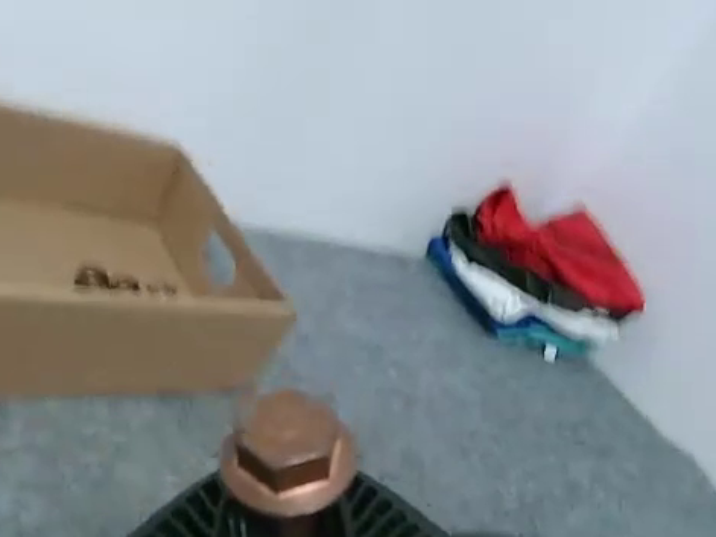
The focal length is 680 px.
Across, is the copper bolt bigger than 10 mm? Yes or no?
Answer:
Yes
